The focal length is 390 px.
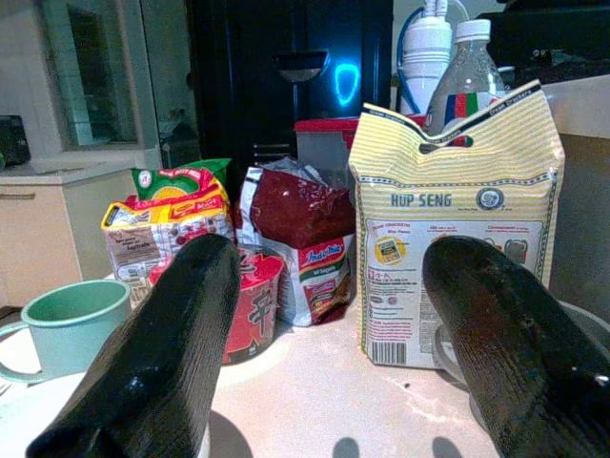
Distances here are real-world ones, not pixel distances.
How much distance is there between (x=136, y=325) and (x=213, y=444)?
26.3 cm

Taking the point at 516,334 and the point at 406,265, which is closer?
the point at 516,334

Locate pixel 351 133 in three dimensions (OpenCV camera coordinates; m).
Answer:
(0.055, -0.103, 0.435)

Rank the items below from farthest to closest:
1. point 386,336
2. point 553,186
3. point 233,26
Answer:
point 233,26 → point 386,336 → point 553,186

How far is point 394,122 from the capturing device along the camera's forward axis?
0.330 metres

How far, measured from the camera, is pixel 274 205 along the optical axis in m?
0.416

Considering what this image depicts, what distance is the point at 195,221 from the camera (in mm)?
437

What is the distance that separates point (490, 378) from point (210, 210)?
0.399 metres

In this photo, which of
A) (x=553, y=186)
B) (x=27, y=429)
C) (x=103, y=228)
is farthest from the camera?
(x=103, y=228)

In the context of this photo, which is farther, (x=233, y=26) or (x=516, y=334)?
(x=233, y=26)

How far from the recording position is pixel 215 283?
0.258 ft

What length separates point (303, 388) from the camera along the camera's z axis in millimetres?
327

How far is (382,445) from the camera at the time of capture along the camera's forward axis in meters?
0.267

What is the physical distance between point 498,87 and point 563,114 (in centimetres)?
8.1

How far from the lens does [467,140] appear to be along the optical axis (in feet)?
1.051

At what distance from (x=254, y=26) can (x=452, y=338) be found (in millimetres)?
520

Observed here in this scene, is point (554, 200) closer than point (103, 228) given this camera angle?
Yes

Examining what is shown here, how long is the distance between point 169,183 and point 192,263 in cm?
47.9

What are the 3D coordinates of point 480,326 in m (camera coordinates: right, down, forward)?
(0.036, 0.021, 0.075)

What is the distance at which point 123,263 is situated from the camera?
0.439 metres

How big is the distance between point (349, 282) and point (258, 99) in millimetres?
281

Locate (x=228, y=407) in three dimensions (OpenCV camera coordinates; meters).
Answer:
(-0.061, 0.151, 0.310)

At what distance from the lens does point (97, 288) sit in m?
0.368
